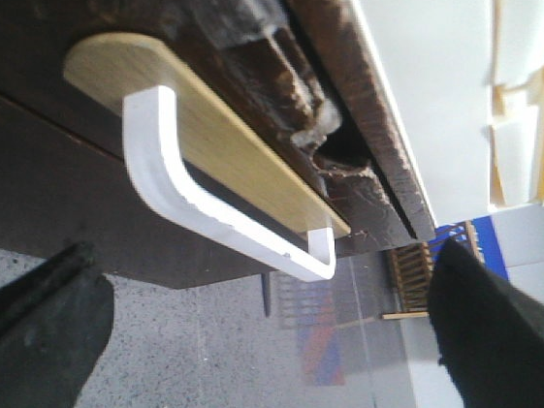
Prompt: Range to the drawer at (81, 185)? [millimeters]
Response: 188

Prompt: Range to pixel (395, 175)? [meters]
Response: 0.212

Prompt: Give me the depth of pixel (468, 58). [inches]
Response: 5.7

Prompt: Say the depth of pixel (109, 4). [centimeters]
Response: 10.3

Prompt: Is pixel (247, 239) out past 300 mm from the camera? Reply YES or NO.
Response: NO

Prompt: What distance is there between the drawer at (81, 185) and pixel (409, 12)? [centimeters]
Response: 13.5

